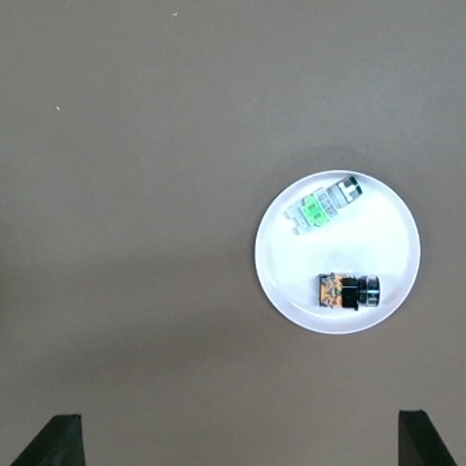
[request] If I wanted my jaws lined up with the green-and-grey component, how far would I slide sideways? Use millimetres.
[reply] Just about 52 millimetres right.
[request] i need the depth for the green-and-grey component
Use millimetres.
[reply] About 580 millimetres from the camera.
